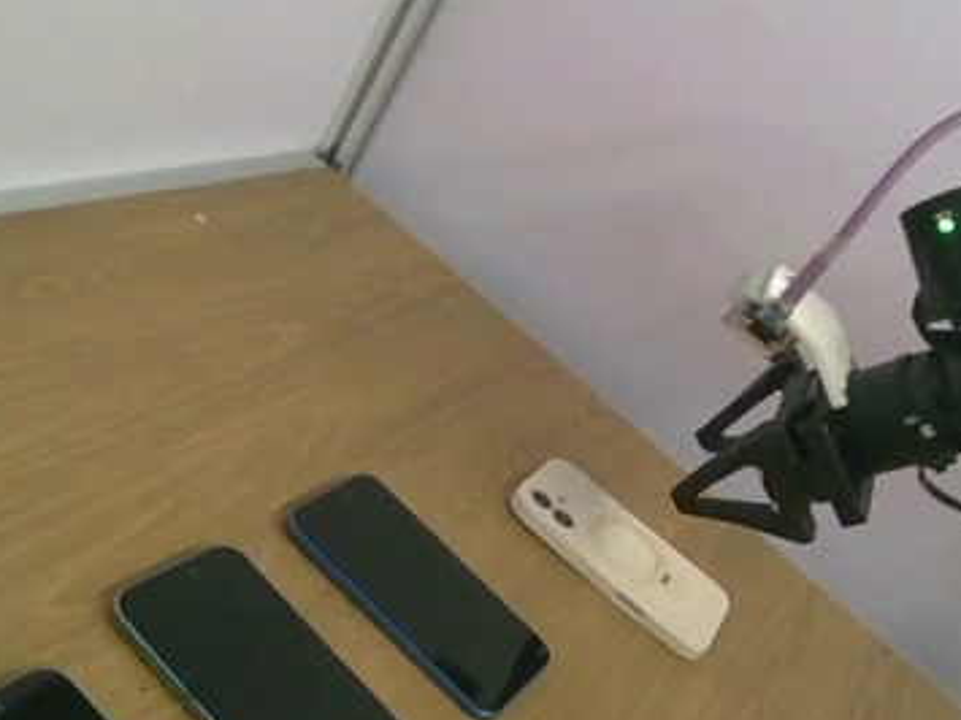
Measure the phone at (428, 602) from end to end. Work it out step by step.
Physical size ≈ 14.6 cm
Endpoints: (319, 493), (518, 692)
Apparent size = √((518 − 319)² + (692 − 493)²) = 281 px
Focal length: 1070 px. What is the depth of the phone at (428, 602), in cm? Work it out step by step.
Distance = focal length × physical size / apparent size = 1070 × 14.6 / 281 = 55.6 cm
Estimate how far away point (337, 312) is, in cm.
70.5
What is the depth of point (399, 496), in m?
0.604
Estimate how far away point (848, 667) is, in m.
0.736
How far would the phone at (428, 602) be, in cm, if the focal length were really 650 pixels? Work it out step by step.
Distance = focal length × physical size / apparent size = 650 × 14.6 / 281 = 33.8 cm
